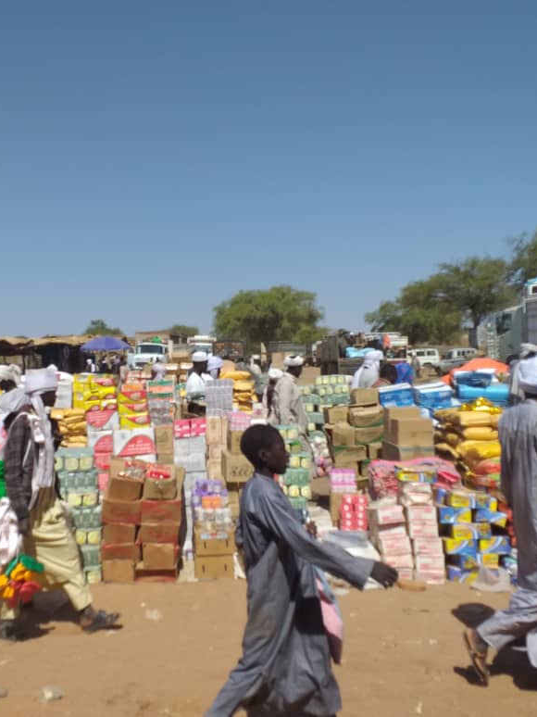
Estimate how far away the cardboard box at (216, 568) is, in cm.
544.5
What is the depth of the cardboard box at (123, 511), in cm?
535.5
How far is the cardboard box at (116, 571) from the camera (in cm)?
537.9
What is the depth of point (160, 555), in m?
5.371
